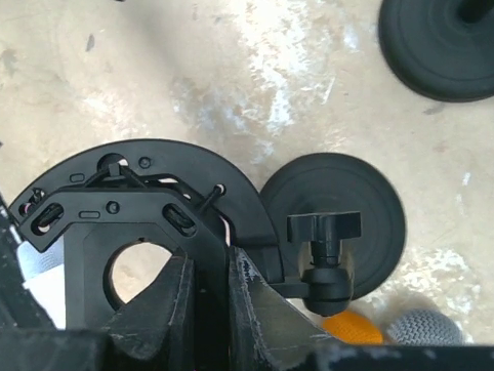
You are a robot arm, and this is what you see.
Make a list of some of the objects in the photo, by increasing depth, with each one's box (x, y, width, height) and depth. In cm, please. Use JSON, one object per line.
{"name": "silver mesh microphone", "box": [386, 310, 78, 35], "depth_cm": 28.7}
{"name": "orange ball", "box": [322, 311, 61, 33], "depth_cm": 29.5}
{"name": "black round base stand", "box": [260, 153, 146, 146], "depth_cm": 31.9}

